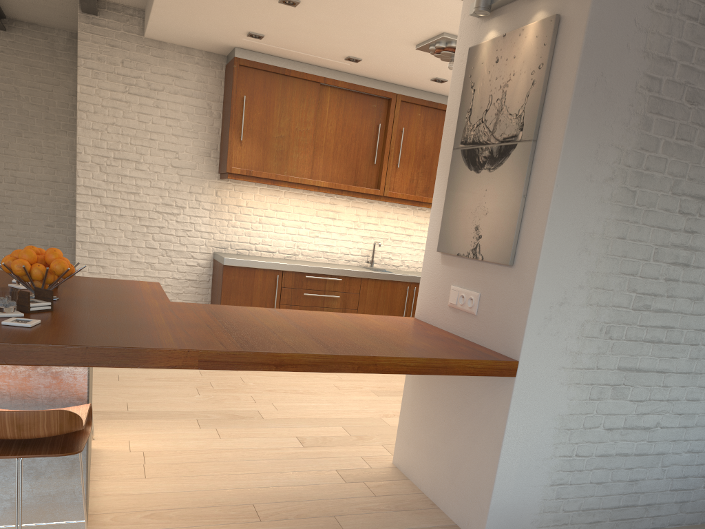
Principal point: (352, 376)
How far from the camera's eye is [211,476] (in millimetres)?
3230

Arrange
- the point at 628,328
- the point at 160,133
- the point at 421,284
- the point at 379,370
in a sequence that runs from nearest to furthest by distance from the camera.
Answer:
the point at 379,370, the point at 628,328, the point at 421,284, the point at 160,133

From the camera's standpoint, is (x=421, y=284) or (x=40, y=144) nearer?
(x=421, y=284)

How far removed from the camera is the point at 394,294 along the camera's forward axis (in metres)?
6.61

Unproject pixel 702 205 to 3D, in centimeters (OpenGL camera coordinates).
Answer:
(161, 78, -276)

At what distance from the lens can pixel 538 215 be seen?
2526 mm

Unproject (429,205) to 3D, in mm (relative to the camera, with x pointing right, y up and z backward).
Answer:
(858, 1891, -6648)

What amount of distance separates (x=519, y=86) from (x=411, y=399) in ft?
5.61

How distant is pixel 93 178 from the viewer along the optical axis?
575 centimetres

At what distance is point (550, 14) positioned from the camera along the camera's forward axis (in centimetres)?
248

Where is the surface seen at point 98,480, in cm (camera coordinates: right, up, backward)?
(-128, -52, -302)

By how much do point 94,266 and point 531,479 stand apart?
4893mm

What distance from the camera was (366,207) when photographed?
22.4 ft

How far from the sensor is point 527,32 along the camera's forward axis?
8.45 feet

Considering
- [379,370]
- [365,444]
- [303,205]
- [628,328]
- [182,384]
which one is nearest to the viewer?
[379,370]

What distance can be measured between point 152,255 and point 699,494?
5.22 m

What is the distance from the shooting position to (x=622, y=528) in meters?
3.19

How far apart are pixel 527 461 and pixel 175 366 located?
166 cm

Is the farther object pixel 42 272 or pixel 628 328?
pixel 628 328

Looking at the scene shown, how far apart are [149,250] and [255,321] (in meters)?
3.88

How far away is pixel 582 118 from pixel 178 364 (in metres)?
1.84

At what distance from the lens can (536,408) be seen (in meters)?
2.73

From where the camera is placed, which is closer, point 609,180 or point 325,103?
point 609,180
